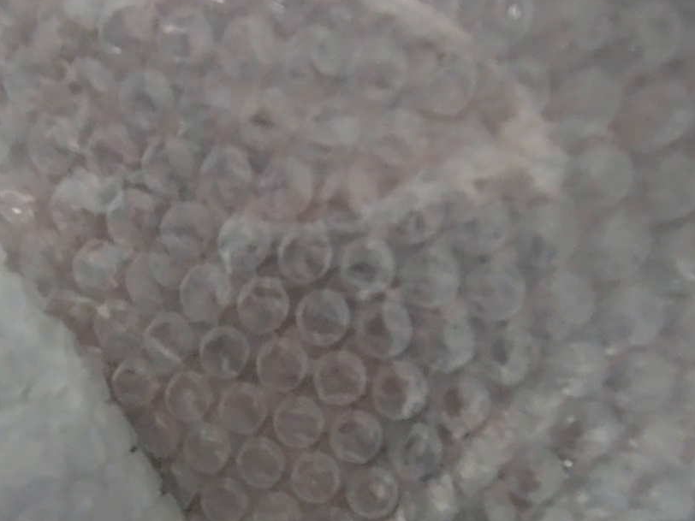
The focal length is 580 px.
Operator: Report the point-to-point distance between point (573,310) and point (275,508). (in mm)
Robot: approx 61 millimeters
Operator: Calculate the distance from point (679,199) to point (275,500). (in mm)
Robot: Estimated: 80 millimeters.
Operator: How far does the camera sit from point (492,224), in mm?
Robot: Around 105 millimeters.
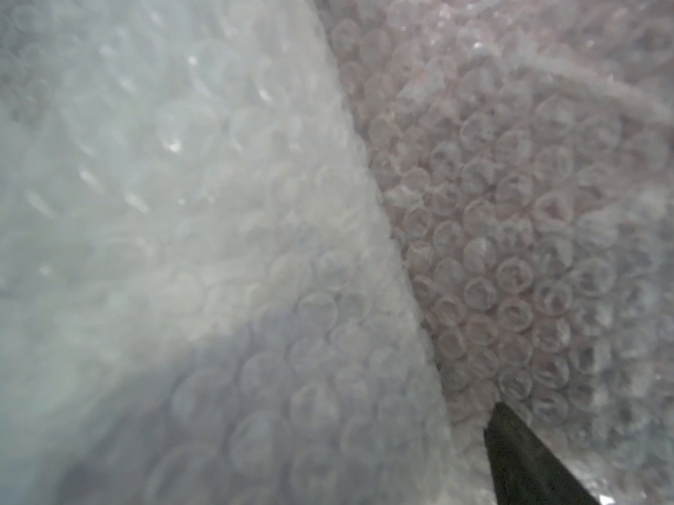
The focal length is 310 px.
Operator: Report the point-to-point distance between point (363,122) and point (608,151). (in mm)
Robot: approx 66 millimeters
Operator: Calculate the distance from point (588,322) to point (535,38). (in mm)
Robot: Estimated: 71 millimeters.
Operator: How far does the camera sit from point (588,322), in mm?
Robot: Around 79 millimeters.
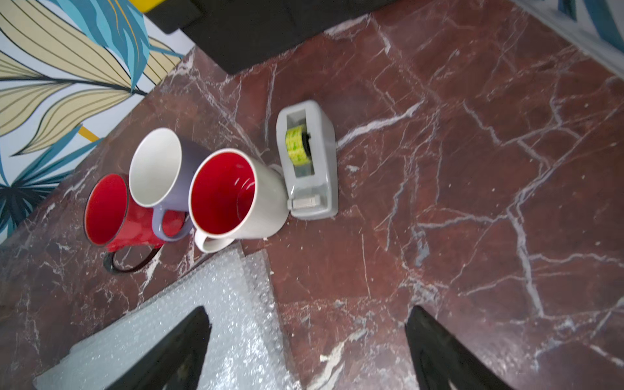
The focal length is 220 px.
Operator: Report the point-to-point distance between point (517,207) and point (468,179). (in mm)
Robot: approx 43 millimeters
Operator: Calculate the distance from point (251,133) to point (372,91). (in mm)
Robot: Estimated: 172 millimeters.
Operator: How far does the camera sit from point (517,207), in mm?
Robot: Around 196 millimeters.
